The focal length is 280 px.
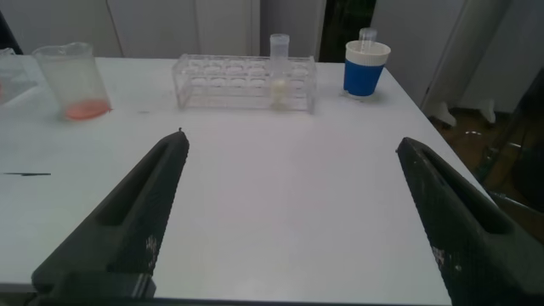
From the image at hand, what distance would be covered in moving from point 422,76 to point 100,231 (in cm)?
177.3

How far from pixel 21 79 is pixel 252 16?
2.455 feet

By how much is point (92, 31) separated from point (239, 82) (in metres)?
1.230

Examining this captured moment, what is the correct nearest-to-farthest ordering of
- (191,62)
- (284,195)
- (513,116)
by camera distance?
(284,195) < (191,62) < (513,116)

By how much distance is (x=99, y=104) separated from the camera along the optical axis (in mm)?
460

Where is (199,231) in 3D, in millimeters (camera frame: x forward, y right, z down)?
(296, -76, 82)

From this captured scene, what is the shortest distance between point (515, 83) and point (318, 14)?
145.8 cm

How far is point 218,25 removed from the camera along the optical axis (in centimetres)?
117.4

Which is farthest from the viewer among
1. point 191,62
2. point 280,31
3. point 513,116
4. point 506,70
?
point 506,70

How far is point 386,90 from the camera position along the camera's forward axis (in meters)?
0.559

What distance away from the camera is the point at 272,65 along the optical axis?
463 mm

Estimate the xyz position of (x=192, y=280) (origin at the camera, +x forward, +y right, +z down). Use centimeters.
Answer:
(25.5, -7.2, 11.7)

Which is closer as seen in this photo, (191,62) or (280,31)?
(191,62)

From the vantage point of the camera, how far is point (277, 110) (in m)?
0.488

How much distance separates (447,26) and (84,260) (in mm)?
1717

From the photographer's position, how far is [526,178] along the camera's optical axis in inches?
49.76

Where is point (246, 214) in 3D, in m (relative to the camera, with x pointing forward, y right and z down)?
(0.314, -0.026, 0.067)

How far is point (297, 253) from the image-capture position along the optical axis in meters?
0.278

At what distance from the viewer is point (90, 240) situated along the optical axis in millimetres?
72

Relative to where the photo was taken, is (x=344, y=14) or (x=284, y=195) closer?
(x=284, y=195)

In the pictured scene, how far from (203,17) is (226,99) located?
0.943 m

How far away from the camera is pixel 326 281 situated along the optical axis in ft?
0.842

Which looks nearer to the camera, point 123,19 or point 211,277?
point 211,277
